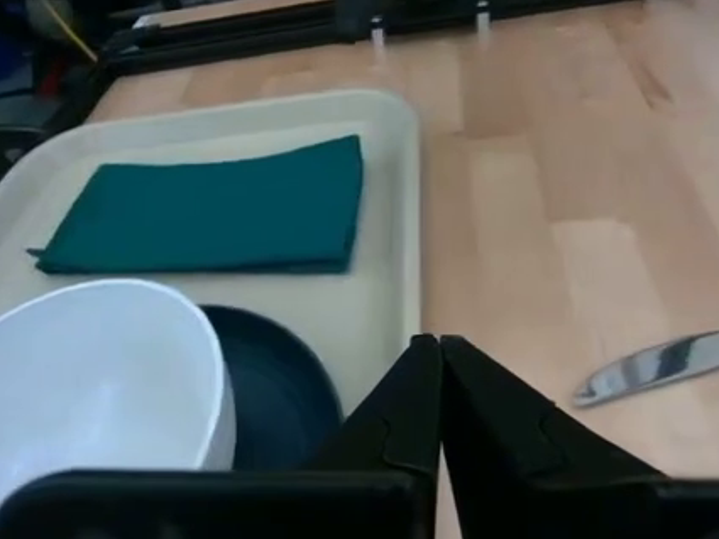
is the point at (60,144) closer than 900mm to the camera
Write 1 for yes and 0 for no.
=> 1
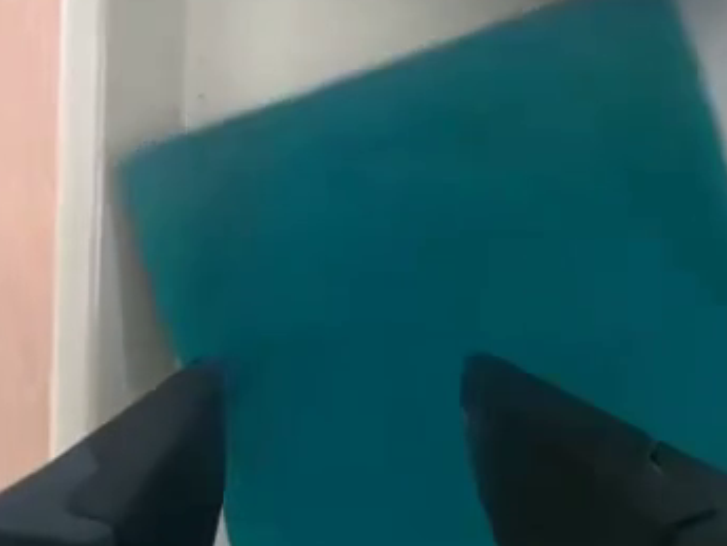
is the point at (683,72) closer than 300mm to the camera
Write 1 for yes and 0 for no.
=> 1
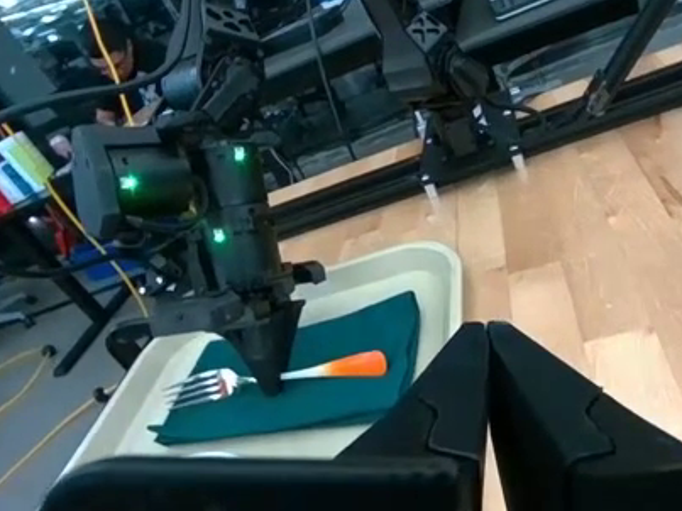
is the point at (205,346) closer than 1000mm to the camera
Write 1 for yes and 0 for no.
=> 1
